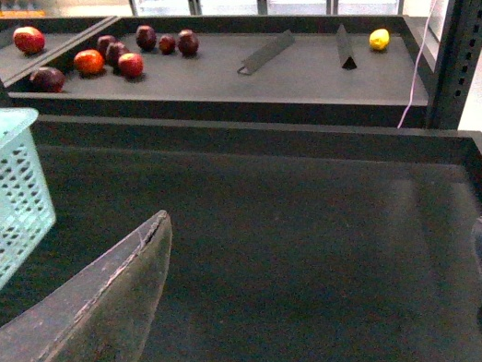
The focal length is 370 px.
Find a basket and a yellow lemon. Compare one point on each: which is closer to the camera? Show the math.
Basket: at (26, 216), depth ≈ 53.9 cm
Yellow lemon: at (380, 36), depth ≈ 127.9 cm
Depths: 53.9 < 127.9
Closer to the camera: basket
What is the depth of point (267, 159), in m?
0.786
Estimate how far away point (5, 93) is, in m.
0.908
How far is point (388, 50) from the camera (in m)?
1.292
